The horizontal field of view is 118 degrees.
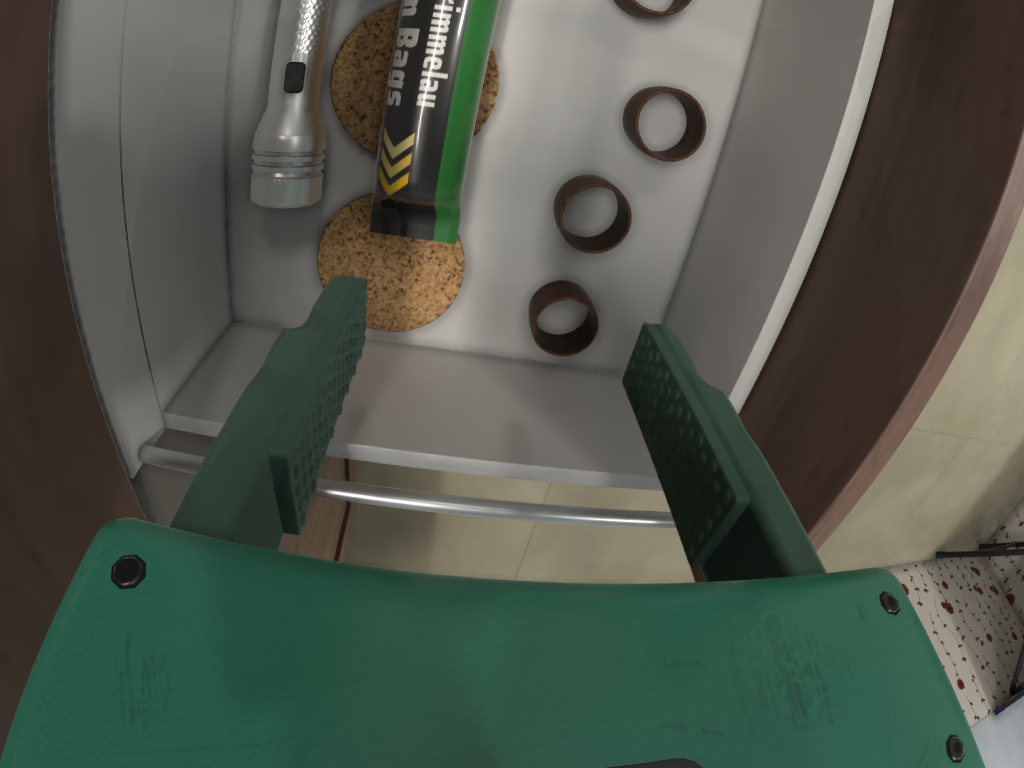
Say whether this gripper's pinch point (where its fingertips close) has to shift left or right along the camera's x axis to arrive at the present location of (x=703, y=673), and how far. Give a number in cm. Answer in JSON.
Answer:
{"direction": "right", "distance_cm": 2.2}

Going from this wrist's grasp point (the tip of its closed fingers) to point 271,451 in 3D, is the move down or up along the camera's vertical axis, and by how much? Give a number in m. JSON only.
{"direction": "down", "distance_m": 0.028}

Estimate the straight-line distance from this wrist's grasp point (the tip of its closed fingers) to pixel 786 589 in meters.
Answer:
0.109

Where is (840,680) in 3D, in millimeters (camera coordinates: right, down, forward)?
(38, 34, 41)

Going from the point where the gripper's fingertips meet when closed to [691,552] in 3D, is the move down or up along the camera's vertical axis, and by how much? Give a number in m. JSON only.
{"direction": "down", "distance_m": 0.053}

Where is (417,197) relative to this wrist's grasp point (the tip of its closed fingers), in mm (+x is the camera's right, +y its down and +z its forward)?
(-46, -78, 93)

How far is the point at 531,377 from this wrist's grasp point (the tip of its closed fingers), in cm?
20.5

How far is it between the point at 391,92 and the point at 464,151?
50mm

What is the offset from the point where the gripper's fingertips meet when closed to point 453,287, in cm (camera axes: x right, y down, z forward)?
(-3.6, -4.7, 17.9)

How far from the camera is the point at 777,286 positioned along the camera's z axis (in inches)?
8.65

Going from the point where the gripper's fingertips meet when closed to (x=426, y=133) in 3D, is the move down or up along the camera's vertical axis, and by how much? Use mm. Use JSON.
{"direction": "up", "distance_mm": 105}

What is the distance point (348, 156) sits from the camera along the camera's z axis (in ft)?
0.898

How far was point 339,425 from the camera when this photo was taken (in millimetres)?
269

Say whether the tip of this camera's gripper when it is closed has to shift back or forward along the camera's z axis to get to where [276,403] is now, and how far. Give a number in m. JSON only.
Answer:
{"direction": "back", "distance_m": 0.065}

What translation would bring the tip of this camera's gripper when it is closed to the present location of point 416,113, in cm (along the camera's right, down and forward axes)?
(-4.4, -11.3, 6.8)

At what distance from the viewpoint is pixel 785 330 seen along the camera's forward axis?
0.227m

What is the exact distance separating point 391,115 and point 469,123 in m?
0.040

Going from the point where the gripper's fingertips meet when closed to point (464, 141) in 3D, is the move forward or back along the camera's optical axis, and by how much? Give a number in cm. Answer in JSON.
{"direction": "forward", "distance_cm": 8.8}

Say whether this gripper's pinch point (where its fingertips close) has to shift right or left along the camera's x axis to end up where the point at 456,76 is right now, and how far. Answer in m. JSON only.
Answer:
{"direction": "left", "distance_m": 0.024}

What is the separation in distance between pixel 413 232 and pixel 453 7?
13.1 centimetres
